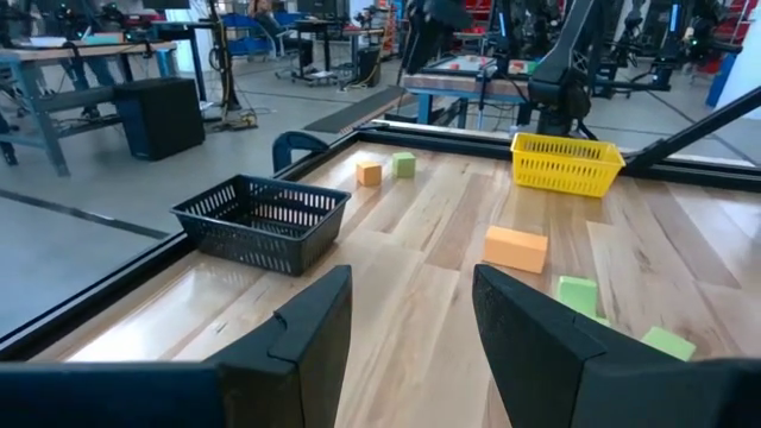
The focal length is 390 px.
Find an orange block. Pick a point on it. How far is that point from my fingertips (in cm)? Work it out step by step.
Where the fingertips would meet: at (419, 284), depth ≈ 11.0 cm
Orange block: at (514, 249), depth ≈ 39.0 cm
Forward = object depth - fingertip depth = 39.0 - 11.0 = 28.0 cm
Right of the fingertips ≈ 12.3 cm
Down from the fingertips ≈ 1.3 cm
Straight-line distance = √(forward² + right² + down²) = √(28.0² + 12.3² + 1.3²) = 30.6 cm
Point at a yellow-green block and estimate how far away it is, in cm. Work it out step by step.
Position in the image: (577, 289)
Opposite edges: (558, 293), (595, 298)
Size in pixels = √((595 - 558)² + (298 - 293)²) = 37 px
Actual size ≈ 3.0 cm
Depth = focal length · actual size / size in pixels = 390 · 3.0 / 37 = 31.6 cm
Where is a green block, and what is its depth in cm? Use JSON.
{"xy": [402, 168], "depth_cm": 61.6}
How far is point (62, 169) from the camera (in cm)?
322.0
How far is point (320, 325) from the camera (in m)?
0.070
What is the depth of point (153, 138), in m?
3.451
